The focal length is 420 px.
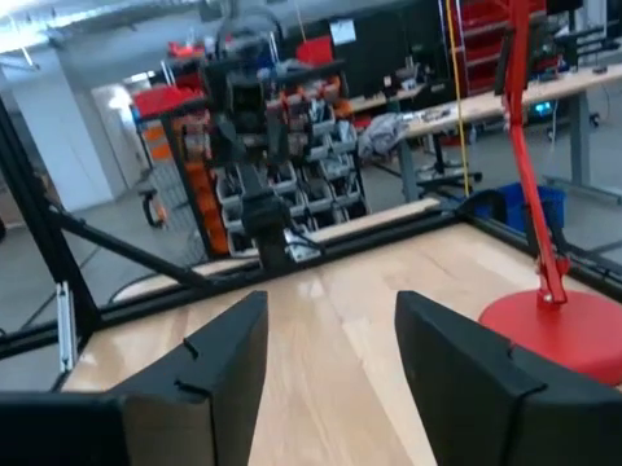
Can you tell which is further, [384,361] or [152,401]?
[384,361]

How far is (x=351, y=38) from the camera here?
454.3cm

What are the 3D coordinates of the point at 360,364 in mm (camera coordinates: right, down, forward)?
(57, 154, 491)

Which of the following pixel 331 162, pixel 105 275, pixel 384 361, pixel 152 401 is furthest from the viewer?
pixel 105 275

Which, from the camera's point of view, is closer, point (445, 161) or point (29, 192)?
point (29, 192)

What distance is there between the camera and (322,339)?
55.2 cm

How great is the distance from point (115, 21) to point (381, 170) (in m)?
3.455

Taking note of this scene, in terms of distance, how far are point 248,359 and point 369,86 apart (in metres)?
4.843

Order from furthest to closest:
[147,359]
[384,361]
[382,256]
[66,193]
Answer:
[66,193] → [382,256] → [147,359] → [384,361]

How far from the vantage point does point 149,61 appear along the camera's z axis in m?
4.840

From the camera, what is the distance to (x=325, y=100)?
2.221 m

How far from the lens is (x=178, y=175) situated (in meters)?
2.626

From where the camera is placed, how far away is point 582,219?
8.174 ft

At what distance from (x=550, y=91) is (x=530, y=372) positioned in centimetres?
290.8

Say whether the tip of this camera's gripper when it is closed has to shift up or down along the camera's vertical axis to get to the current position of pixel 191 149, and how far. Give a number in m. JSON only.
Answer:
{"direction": "up", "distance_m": 0.131}

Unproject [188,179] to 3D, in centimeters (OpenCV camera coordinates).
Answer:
(-75.3, -32.9, 253.1)

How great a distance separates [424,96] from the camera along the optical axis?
3138 millimetres

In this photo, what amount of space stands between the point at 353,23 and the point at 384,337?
465.4 cm

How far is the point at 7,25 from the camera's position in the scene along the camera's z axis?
4.387 meters

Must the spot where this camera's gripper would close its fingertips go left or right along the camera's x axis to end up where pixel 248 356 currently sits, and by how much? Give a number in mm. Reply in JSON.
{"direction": "left", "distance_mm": 17}

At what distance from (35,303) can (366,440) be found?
348.7 centimetres

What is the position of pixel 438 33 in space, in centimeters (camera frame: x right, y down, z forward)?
(140.2, -221.1, 468.7)

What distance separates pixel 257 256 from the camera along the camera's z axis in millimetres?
844

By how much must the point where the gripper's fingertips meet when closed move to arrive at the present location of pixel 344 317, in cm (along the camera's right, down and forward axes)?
(4.0, 10.0, 48.1)

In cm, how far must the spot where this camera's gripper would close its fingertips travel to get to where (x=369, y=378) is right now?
38.7

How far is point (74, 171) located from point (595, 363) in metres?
5.752

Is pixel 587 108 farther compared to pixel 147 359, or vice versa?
pixel 587 108
